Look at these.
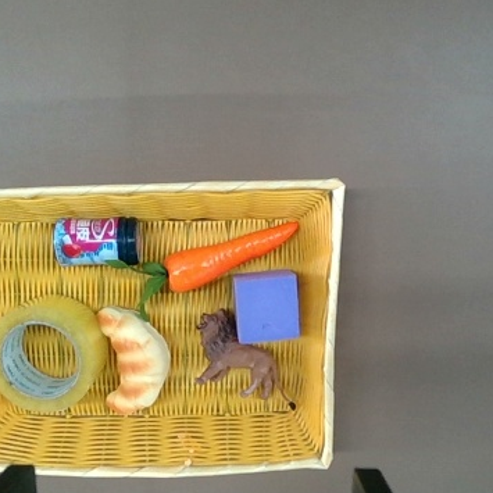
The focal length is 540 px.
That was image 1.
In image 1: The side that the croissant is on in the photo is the left.
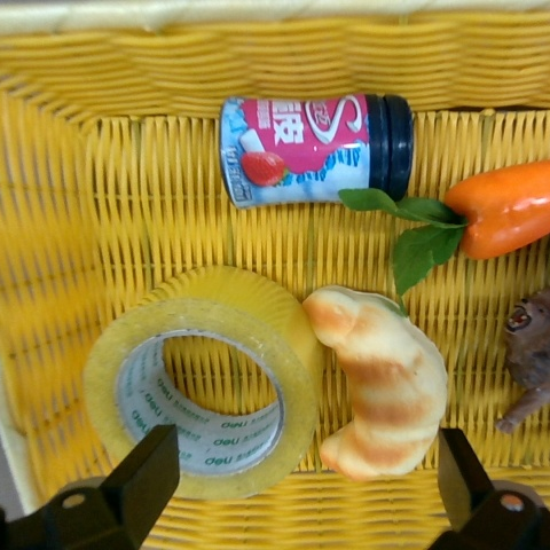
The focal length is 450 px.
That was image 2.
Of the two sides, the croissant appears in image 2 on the right.
